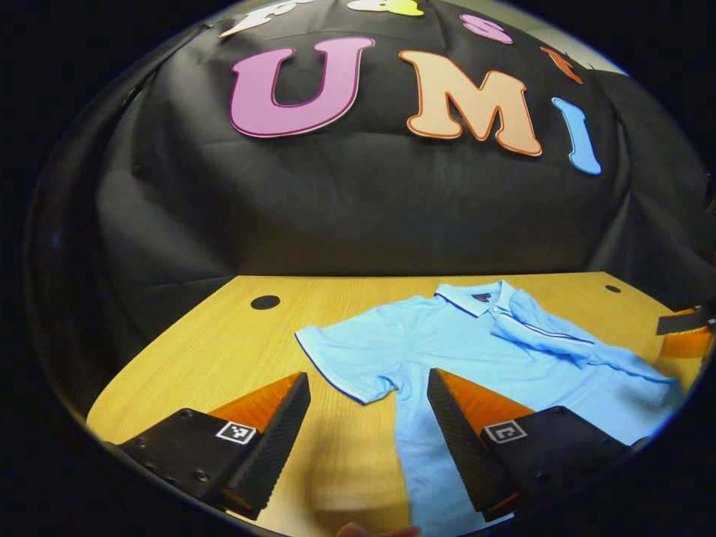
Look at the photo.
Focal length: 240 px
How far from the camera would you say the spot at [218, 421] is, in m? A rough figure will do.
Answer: Depth: 0.07m.
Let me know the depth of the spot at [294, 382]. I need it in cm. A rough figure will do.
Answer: Estimated at 13cm.
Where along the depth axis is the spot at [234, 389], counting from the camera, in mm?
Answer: Maybe 196mm.
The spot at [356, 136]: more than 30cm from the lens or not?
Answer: yes
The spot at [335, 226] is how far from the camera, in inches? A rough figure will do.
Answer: The spot at [335, 226] sits about 18in away.
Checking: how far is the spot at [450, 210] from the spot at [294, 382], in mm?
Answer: Just about 441mm.
